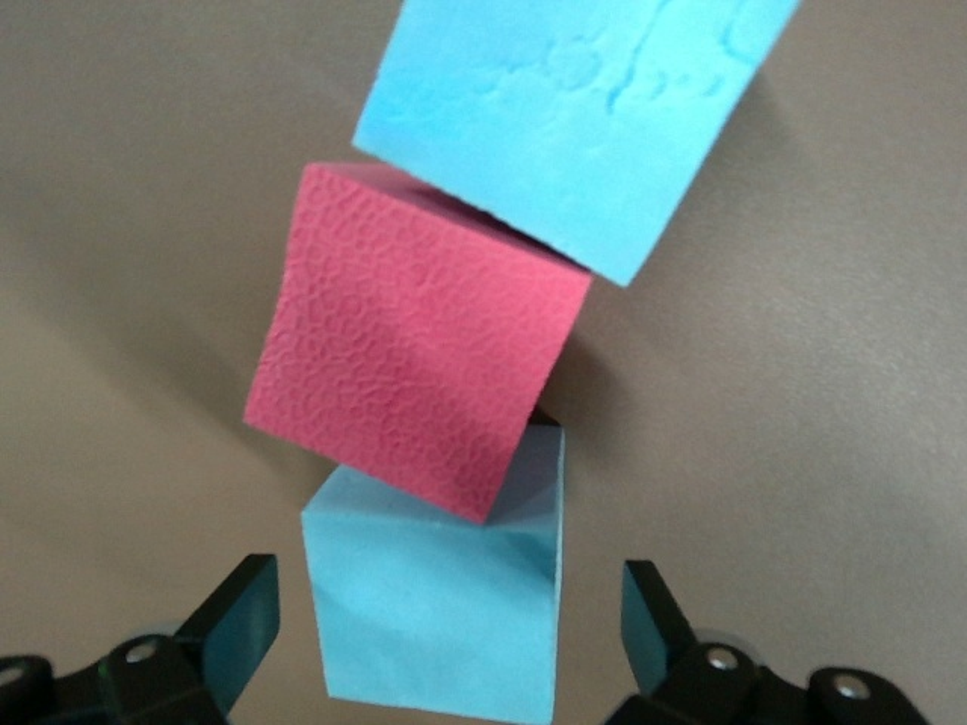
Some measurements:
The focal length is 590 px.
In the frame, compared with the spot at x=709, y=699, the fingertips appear higher.
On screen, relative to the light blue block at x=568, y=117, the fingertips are lower.
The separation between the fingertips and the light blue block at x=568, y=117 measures 0.13 m.
